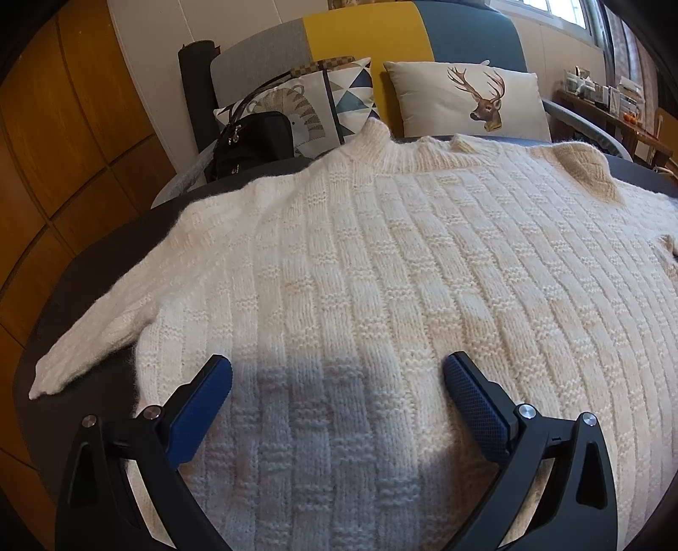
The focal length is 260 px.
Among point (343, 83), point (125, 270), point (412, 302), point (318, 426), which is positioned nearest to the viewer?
point (318, 426)

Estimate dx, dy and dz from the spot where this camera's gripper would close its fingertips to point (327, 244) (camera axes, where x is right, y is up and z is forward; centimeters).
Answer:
(-0.4, 5.9, 3.1)

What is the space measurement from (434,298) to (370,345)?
0.125ft

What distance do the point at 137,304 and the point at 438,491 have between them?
0.230m

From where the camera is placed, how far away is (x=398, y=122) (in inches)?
26.01

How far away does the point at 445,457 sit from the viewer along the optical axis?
0.072m

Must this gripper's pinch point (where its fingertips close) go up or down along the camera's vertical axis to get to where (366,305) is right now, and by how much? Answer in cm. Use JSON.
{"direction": "up", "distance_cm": 2.4}

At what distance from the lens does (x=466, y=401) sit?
78mm

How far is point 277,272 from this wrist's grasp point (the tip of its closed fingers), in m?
0.060

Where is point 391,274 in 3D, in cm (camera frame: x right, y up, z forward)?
(3.0, 0.5, 13.4)

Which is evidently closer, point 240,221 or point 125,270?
point 240,221

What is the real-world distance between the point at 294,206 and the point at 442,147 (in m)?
0.160

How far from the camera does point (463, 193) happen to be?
0.557 ft

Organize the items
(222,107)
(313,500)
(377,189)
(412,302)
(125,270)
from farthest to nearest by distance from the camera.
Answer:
(222,107), (125,270), (377,189), (412,302), (313,500)

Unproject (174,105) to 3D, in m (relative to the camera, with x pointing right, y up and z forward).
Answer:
(-0.775, 0.864, 0.857)

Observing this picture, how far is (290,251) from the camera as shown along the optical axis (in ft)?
0.545

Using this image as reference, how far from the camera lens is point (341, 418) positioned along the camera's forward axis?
90mm

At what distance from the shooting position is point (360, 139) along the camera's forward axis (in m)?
0.224

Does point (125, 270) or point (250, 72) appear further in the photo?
point (250, 72)

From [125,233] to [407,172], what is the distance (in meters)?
0.489

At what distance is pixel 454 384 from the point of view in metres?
0.086

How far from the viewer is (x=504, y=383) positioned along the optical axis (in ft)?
0.267

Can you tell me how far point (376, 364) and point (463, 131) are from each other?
0.712 metres

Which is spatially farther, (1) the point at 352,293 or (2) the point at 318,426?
(1) the point at 352,293

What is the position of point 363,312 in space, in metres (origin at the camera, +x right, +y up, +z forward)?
(0.014, -0.013, 0.121)

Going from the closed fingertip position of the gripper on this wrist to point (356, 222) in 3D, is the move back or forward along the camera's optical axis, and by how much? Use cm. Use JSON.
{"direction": "forward", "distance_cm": 4.0}

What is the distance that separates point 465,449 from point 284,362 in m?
0.085
